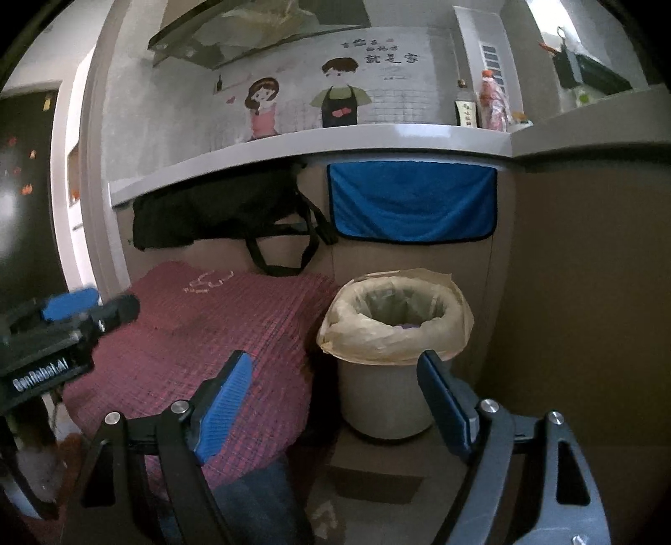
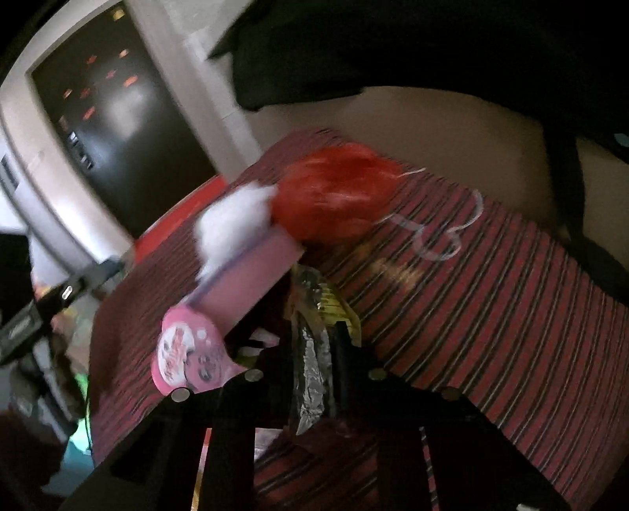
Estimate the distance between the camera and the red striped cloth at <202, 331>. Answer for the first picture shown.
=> Roughly 39.2 cm.
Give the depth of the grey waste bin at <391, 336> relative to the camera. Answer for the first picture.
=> Roughly 35.5 cm.
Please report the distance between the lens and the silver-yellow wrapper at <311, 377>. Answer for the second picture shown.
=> Roughly 8.8 cm.
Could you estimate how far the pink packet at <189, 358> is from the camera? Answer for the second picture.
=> Roughly 9.8 cm.
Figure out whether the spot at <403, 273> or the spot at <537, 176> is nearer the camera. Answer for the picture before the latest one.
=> The spot at <537, 176>.
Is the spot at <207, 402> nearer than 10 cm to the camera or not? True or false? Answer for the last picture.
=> True.
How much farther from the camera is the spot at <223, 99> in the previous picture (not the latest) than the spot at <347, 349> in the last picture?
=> 92.8 cm.
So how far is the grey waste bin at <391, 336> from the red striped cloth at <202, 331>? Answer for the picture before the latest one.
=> Roughly 30.6 cm.
